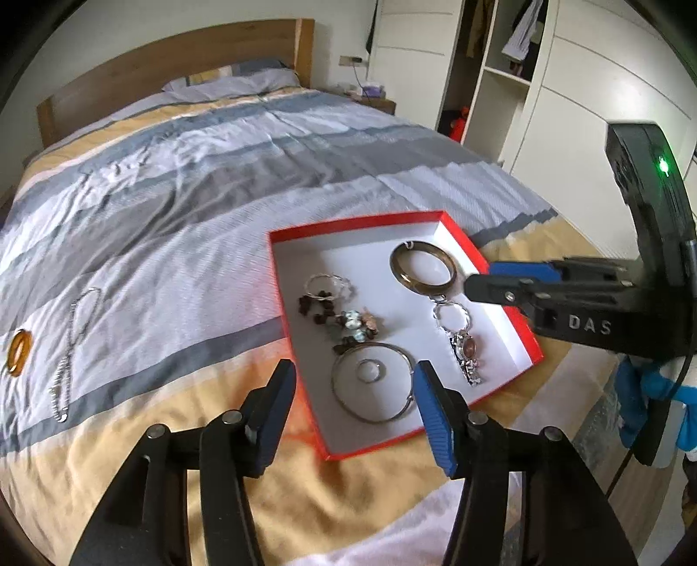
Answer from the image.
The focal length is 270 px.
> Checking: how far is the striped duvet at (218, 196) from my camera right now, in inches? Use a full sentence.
The striped duvet at (218, 196) is at a depth of 13.6 inches.
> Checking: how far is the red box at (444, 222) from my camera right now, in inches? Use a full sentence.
The red box at (444, 222) is at a depth of 11.9 inches.
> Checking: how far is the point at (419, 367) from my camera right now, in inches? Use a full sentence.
The point at (419, 367) is at a depth of 4.3 inches.
